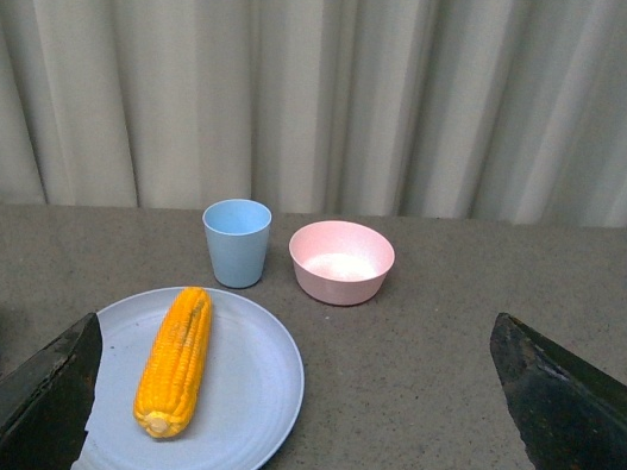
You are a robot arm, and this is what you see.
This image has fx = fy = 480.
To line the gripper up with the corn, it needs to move 7.0 cm to the left.
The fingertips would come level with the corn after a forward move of 18.8 cm.
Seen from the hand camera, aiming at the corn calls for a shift down.
